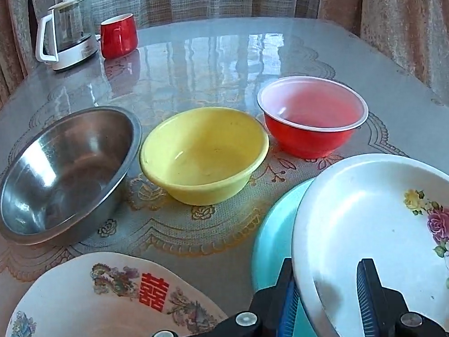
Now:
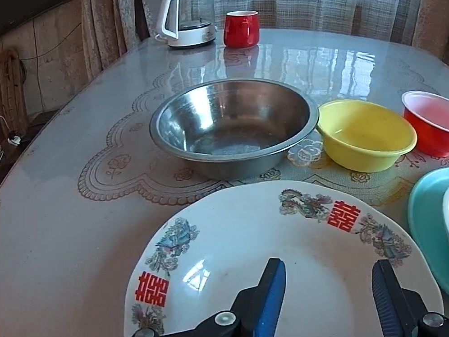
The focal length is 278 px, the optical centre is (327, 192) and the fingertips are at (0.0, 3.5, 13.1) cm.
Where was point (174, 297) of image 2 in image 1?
out of view
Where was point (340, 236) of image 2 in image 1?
[154, 316]
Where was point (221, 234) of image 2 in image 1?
[53, 322]
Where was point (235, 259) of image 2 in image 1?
out of view
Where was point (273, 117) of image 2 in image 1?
[113, 149]
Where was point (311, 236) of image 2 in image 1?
[129, 316]
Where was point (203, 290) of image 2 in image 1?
out of view
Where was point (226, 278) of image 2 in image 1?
out of view
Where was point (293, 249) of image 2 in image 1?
[117, 330]
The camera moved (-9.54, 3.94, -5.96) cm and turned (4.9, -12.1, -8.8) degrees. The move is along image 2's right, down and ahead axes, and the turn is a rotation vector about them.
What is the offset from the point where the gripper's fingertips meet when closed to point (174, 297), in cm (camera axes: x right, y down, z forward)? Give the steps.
In image 1: out of view, so can't triangulate
Depth by eye ≈ 14.9 cm
Right of the camera ≈ -9.8 cm
Down from the camera ≈ 6.7 cm
From the fingertips = (right, down, depth) − fingertips = (-9.8, 6.7, 14.9) − (0.0, 3.5, 13.1) = (-9.8, 3.2, 1.8) cm
Would the fingertips close on that exact spot? no
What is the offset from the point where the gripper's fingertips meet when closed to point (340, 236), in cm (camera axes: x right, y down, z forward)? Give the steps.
In image 1: (154, 316)
Lens distortion: too large to triangulate
Depth by eye ≈ 20.4 cm
Right of the camera = (x − centre x) × depth / focal length = (340 − 327) × 20.4 / 278 = 1.0 cm
Down from the camera = (y − centre y) × depth / focal length = (236 − 192) × 20.4 / 278 = 3.2 cm
From the fingertips = (right, down, depth) − fingertips = (1.0, 3.2, 20.4) − (0.0, 3.5, 13.1) = (1.0, -0.3, 7.3) cm
Would the fingertips close on that exact spot? no
